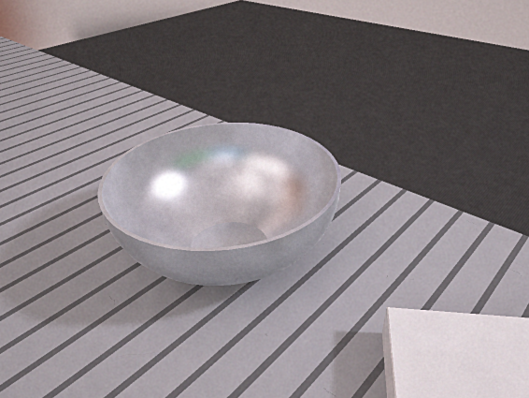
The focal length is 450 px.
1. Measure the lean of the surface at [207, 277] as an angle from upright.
22°
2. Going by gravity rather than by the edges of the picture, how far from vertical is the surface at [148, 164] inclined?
11°
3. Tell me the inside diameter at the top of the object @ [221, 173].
19.3cm
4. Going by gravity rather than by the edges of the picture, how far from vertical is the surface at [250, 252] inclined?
1°
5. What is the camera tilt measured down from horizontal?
34°
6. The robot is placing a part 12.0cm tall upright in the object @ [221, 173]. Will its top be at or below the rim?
No
